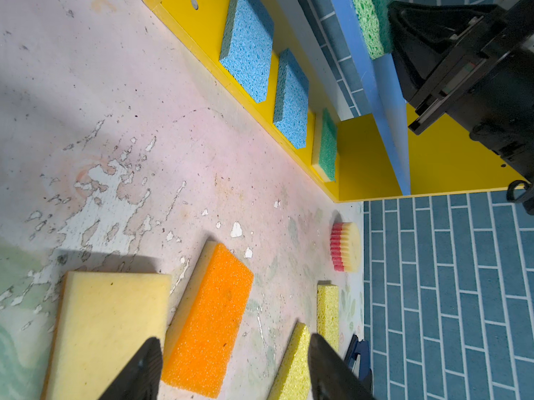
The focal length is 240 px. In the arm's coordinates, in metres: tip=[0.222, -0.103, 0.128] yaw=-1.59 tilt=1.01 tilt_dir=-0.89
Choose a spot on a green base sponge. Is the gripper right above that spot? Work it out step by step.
Green base sponge: at (327, 144)
Where the gripper would land: (108, 302)
Offset right in the picture ≈ 0.384 m
Offset up in the picture ≈ 0.197 m
Picture right, in the arm's axes = (cos(yaw), sin(yaw)) = (cos(-1.59), sin(-1.59)) = (-0.019, -1.000)
Picture up, in the arm's axes = (-sin(yaw), cos(yaw)) = (1.000, -0.019)
Move = offset right * picture right + offset up * picture up = 0.384 * (-0.019, -1.000) + 0.197 * (1.000, -0.019) = (0.190, -0.388) m
Target = tip + move = (0.222, -0.103) + (0.190, -0.388) = (0.412, -0.491) m
Distance to move = sqrt(0.190^2 + (-0.388)^2) = 0.432 m
Lined up (within 0.02 m)? 0.432 >= 0.02, so no
